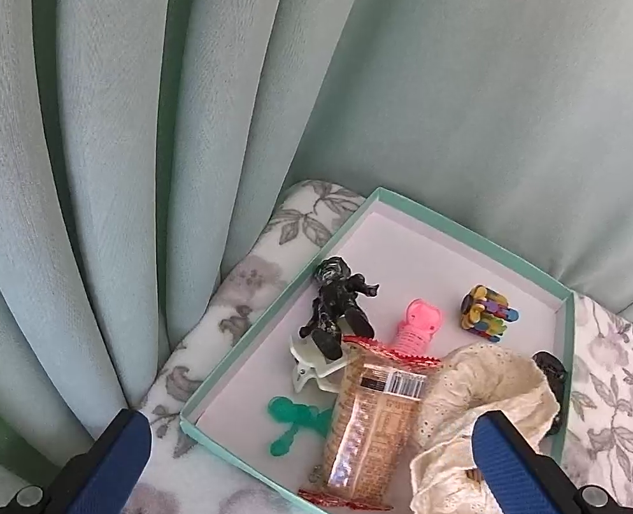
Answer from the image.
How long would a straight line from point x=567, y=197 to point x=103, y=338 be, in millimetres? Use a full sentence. Taking depth into account, point x=567, y=197 and point x=103, y=338 are 395 mm apart.
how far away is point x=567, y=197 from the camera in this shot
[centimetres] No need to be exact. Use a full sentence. The distance between the lens and point x=567, y=197 is 32 cm.
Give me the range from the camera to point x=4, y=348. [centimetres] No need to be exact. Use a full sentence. From where the picture was taken, point x=4, y=348 is about 14 cm away.
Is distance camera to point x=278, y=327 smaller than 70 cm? Yes.
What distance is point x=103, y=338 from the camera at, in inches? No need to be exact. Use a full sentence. The range from the camera to point x=103, y=338 is 8 in.
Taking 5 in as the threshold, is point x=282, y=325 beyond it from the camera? Yes.
